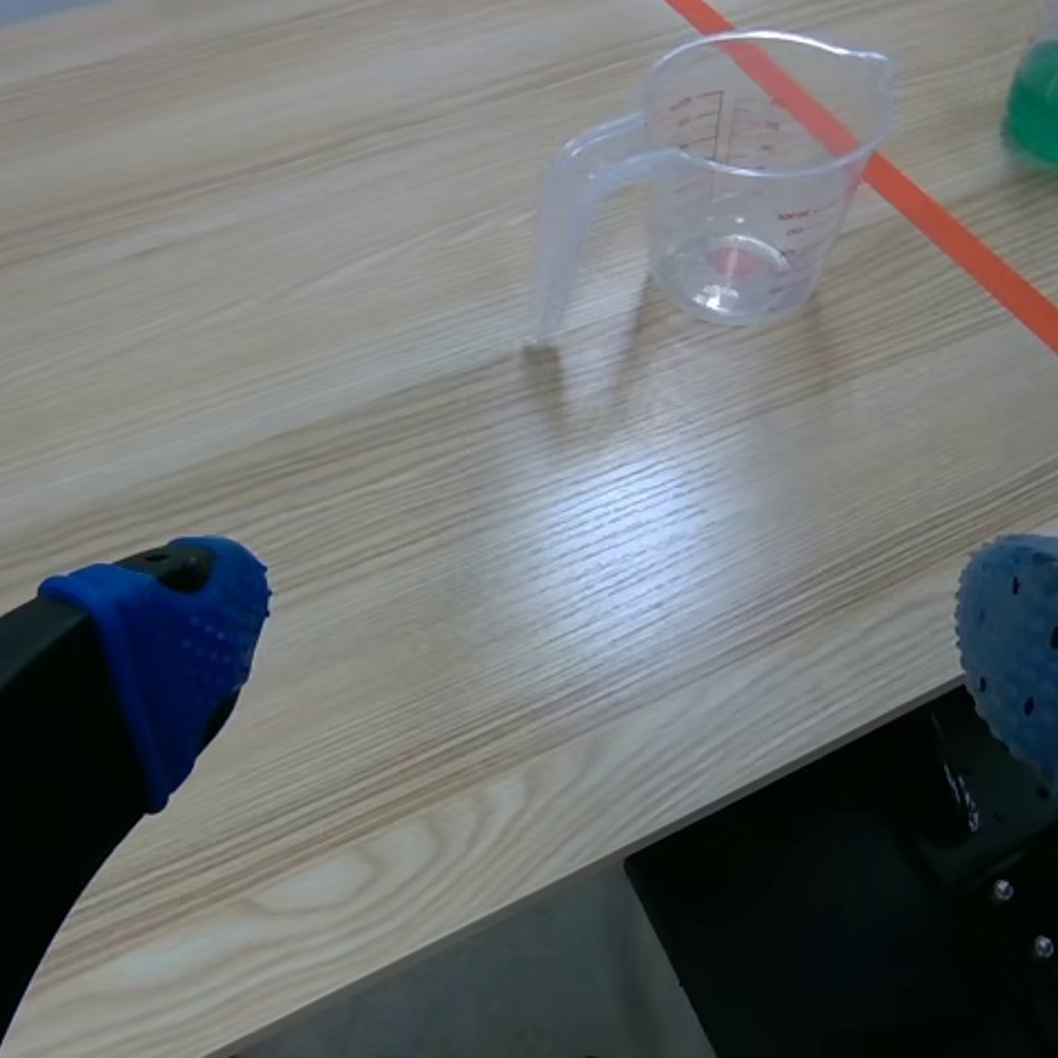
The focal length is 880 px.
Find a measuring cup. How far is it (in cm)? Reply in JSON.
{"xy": [751, 194], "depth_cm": 30.7}
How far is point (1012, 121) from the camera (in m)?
0.438
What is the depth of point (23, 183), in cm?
44.5
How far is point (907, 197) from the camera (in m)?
0.423
